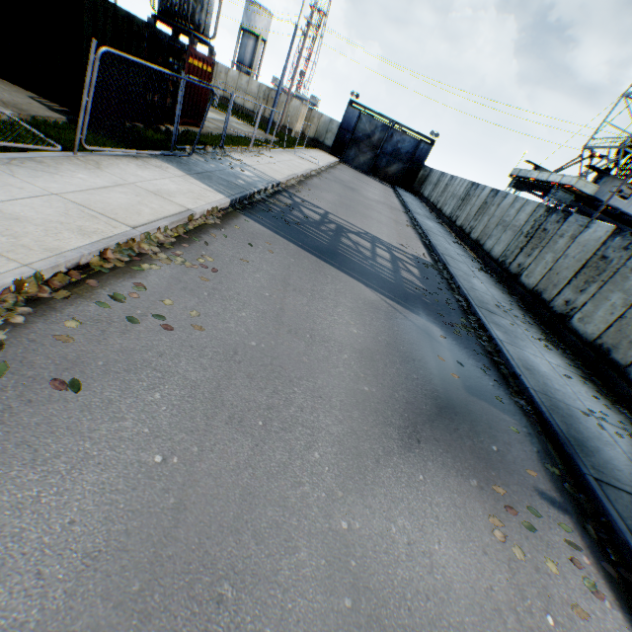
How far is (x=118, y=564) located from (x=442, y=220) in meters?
27.5

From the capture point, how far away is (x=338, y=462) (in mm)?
3301

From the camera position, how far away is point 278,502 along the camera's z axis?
2.74 meters

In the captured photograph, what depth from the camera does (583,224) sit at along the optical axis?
10766 mm

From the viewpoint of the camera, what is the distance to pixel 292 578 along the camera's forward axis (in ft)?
7.64

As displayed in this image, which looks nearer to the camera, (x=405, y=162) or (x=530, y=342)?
(x=530, y=342)

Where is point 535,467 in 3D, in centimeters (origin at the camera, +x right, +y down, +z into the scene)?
(315, 218, 454)

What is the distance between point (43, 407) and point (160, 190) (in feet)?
19.2

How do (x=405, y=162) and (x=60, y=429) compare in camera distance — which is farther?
(x=405, y=162)

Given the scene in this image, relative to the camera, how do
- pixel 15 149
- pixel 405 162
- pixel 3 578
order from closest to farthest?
1. pixel 3 578
2. pixel 15 149
3. pixel 405 162

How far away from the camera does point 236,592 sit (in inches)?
84.2

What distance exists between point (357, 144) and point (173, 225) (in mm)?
38265

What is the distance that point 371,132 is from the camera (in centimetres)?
3756

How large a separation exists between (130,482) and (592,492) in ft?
18.6

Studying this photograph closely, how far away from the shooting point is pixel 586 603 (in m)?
3.09

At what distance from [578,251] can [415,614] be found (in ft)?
39.8

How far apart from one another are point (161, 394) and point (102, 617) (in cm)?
166

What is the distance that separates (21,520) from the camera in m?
2.02

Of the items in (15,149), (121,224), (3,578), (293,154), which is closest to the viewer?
(3,578)

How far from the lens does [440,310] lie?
27.8 feet

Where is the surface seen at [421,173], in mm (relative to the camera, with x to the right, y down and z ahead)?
(12876, -17470, 38688)

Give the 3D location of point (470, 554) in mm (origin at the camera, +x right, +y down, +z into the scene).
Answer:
(1486, 2294, 3039)

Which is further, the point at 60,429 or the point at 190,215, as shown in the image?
the point at 190,215
